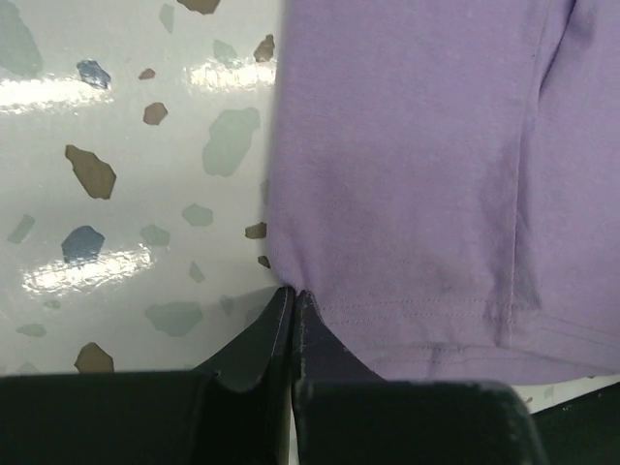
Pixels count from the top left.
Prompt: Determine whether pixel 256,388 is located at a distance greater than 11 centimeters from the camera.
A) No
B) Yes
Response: A) No

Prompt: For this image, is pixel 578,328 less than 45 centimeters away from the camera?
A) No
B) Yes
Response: B) Yes

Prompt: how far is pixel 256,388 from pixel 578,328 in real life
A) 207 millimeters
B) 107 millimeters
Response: A) 207 millimeters

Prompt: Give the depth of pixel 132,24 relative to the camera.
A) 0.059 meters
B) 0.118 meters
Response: B) 0.118 meters

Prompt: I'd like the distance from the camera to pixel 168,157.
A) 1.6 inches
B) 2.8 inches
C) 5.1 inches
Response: C) 5.1 inches

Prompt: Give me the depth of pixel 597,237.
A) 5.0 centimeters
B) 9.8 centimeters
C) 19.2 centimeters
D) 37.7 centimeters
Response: C) 19.2 centimeters

